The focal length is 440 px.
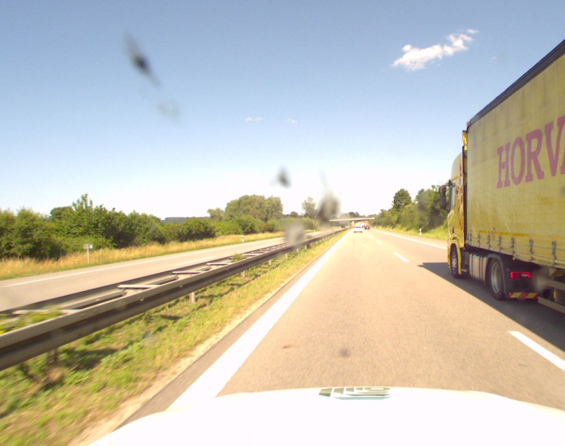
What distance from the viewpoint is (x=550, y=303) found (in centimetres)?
635

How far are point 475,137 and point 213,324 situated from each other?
7306 millimetres

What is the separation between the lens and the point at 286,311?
7853 millimetres

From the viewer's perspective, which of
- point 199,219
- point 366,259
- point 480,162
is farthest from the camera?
point 199,219

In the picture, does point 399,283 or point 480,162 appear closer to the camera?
point 480,162

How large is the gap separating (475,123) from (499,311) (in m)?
4.95

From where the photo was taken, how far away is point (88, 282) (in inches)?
633

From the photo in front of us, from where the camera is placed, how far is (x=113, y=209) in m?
46.5

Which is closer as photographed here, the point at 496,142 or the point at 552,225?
the point at 552,225

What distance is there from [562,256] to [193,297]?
21.7 feet

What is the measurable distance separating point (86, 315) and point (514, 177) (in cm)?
669

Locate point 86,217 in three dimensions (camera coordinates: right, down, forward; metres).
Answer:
(-17.66, -0.53, 43.91)

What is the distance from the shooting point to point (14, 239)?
33.7 meters

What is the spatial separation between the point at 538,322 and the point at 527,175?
2.31 metres

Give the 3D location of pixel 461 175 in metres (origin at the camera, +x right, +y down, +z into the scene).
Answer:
(4.90, -1.26, 11.18)

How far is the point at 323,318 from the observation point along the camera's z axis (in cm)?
700

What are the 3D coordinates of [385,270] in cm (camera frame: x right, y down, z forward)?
(354, 157, 1422)

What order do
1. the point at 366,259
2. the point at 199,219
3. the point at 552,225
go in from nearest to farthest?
1. the point at 552,225
2. the point at 366,259
3. the point at 199,219

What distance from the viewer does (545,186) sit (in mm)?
5904

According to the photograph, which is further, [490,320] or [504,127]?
[504,127]

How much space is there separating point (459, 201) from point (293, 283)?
5.13 m

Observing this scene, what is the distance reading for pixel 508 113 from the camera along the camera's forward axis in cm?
745

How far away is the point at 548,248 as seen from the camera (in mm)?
5751
